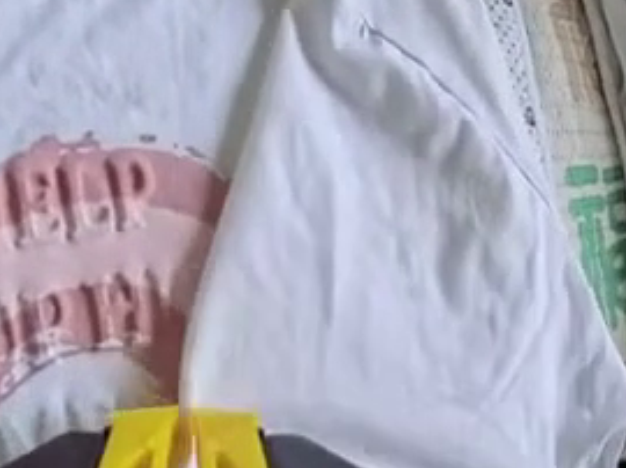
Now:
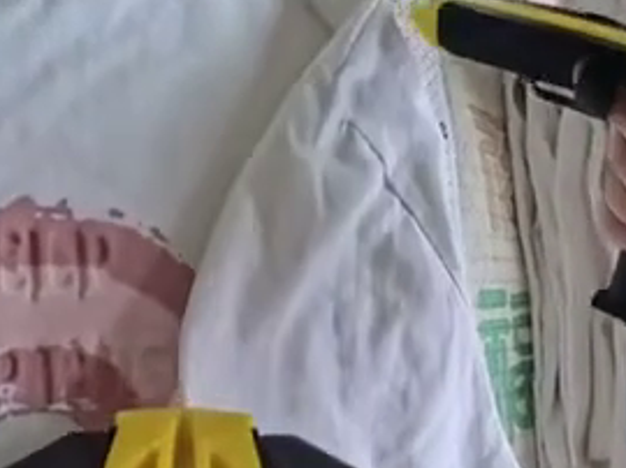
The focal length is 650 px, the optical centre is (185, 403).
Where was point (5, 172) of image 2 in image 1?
[23, 114]
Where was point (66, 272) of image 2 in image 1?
[100, 206]
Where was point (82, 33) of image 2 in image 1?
out of view
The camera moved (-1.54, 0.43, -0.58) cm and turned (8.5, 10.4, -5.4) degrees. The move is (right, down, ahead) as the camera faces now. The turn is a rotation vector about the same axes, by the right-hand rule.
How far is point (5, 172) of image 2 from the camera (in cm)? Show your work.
In image 1: (23, 114)
Lens distortion: too large to triangulate
Depth by eye: about 14.9 cm
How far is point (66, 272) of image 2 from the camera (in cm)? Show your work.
In image 1: (100, 206)
Lens distortion: small
With the camera's turn undone = (100, 206) rotated by (-8.5, -10.4, 5.4) degrees = (-4, 290)
Parallax in x = -4 - 66 = -70 px
Pixels from centre = -4 - 185 = -189 px
Depth = (focal length * move right - pixels from centre * move ahead) / parallax = (650 * (-1.54) - (-189) * (-0.58)) / (-70) = (-1001 - 109.62) / (-70) = -1110.62 / (-70) = 15.9 cm
